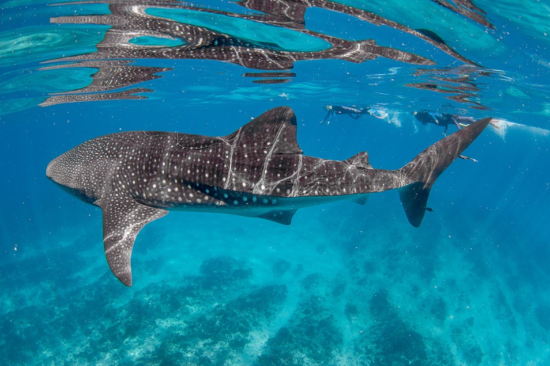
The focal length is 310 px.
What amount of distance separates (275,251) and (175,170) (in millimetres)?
19492

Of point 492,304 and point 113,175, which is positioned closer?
point 113,175

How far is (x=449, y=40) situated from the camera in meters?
9.98

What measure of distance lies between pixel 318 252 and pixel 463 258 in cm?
1136

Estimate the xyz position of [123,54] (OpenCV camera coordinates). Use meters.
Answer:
(-6.07, -5.15, 12.29)

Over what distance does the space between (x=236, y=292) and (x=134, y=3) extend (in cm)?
1477

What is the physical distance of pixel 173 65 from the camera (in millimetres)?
14552

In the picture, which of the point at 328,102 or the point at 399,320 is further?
the point at 328,102

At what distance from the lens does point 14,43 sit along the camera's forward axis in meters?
10.8

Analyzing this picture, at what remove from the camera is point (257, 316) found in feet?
50.5

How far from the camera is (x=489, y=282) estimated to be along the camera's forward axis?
22.4 m

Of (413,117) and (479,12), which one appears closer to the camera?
(479,12)

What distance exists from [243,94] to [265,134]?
21603 mm

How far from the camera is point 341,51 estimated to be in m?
11.9

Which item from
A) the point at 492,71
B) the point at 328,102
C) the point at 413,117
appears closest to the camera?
the point at 492,71

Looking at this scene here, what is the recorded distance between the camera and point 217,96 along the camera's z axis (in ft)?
97.1

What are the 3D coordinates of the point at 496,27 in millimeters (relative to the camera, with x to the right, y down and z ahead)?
(6336, -4473, 8828)

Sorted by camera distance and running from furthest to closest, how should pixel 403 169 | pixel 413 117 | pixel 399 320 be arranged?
1. pixel 413 117
2. pixel 399 320
3. pixel 403 169

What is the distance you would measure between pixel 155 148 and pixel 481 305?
22.3m

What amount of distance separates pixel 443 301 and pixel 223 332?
1317 cm

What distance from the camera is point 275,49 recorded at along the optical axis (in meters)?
11.5

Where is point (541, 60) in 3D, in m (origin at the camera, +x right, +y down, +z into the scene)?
(9.70, -4.49, 11.23)

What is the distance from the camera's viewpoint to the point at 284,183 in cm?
538
